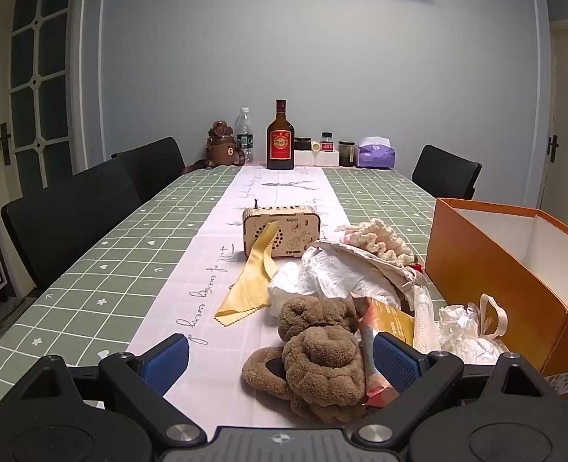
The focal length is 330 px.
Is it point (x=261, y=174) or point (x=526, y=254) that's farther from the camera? Point (x=261, y=174) is farther.
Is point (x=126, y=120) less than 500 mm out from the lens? no
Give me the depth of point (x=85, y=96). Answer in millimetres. 1185 mm from the camera.
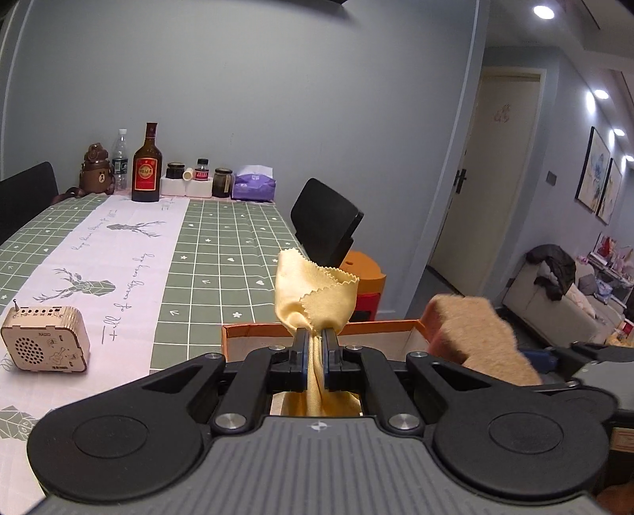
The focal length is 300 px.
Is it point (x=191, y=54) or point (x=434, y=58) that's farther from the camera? Point (x=434, y=58) is farther.
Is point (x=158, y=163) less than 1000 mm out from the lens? yes
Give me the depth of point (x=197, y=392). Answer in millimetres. 70 mm from the camera.
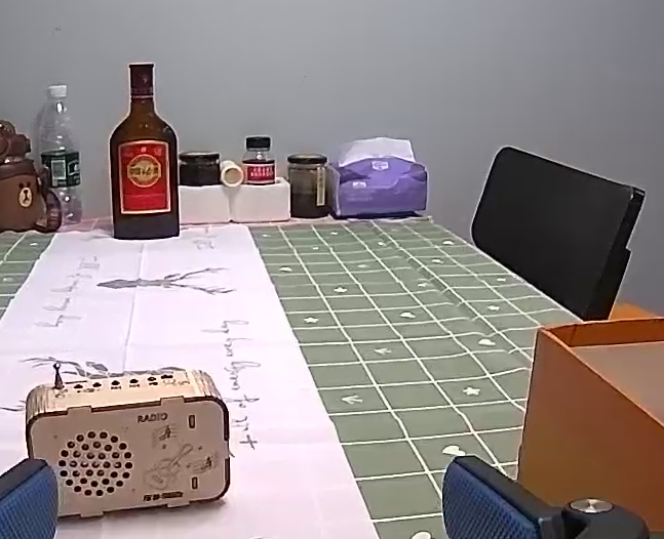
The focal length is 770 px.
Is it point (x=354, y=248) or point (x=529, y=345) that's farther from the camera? Point (x=354, y=248) is farther.
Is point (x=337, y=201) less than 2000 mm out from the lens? yes
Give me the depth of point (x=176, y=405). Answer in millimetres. 411 mm from the camera.
